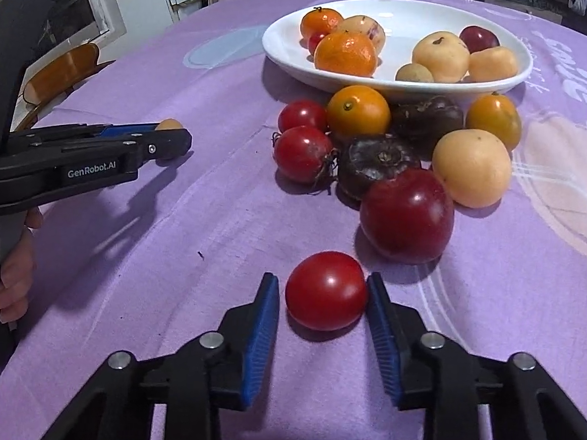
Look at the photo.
Operator: Suppose the arm on whichever side of the frame is closer handles the plate at <416, 15>. Is that the right-side arm?
Robot: yes
Operator: Sliding the camera sideways to get the plate at <416, 15> out of the shot quickest, which way should it move, left or right?
Robot: left
